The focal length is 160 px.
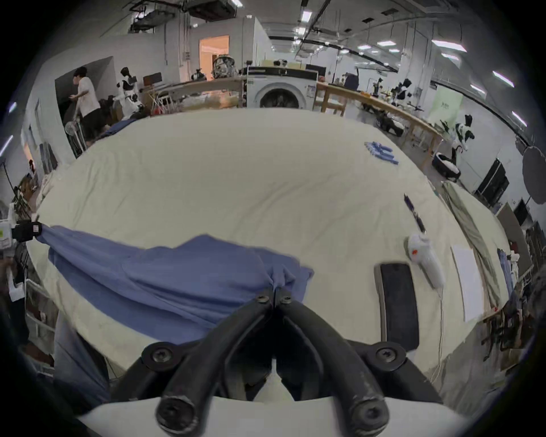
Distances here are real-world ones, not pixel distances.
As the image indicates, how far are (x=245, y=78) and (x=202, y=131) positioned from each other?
1.014 meters

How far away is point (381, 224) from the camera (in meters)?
0.295

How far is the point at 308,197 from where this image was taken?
330mm

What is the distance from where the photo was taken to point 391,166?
480 mm

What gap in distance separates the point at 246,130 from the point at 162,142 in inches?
13.40

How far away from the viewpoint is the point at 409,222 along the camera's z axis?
0.998 ft

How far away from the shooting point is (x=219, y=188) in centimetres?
33.5

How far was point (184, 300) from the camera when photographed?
135 mm

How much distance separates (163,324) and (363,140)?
34.00 inches

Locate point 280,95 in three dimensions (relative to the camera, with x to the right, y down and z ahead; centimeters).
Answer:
(7.0, -108.8, 116.8)

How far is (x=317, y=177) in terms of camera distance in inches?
14.79

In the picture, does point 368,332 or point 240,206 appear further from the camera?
point 240,206

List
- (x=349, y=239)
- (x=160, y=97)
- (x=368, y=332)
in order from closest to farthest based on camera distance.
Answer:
1. (x=368, y=332)
2. (x=349, y=239)
3. (x=160, y=97)

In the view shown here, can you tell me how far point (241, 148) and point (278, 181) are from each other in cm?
19.0

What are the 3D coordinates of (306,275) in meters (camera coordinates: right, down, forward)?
(0.048, 0.082, 0.219)

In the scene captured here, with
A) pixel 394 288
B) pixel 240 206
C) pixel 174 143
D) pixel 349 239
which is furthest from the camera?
pixel 174 143

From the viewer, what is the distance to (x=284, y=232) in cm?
27.3

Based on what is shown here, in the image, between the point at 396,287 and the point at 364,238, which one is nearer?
the point at 396,287

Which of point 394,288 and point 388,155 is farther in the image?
point 388,155

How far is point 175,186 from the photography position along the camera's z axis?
1.098 ft

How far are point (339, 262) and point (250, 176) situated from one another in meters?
0.263

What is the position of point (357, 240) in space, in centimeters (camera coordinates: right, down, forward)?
(15.5, 4.1, 26.8)

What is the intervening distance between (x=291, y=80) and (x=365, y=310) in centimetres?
154.0
